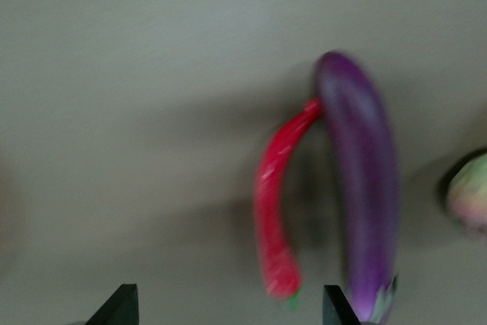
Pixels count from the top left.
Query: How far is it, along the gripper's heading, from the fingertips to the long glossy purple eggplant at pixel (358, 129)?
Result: 5.2 centimeters
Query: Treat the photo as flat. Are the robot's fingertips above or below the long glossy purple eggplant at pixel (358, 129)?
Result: below
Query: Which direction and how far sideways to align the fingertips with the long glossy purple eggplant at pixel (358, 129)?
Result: right: 8.2 centimeters
